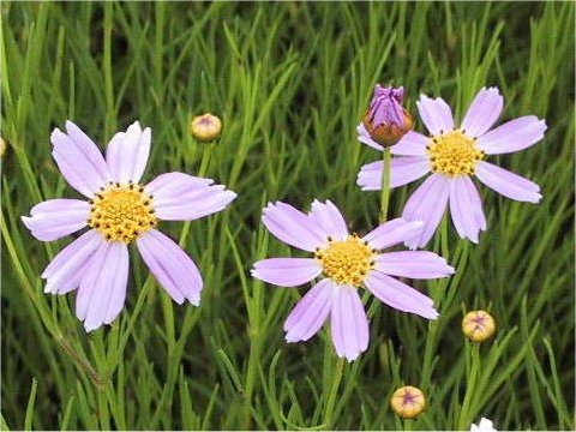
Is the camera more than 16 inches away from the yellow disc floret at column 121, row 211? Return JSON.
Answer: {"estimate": false}
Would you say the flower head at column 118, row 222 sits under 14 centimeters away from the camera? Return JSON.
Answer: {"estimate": false}
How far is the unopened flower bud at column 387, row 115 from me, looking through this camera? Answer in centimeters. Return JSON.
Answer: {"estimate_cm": 20.5}
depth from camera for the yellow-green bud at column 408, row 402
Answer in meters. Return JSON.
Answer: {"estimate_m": 0.216}
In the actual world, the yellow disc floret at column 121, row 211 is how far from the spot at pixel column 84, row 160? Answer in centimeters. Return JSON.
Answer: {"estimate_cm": 0.8}
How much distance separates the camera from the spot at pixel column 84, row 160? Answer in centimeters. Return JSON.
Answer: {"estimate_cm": 21.3}
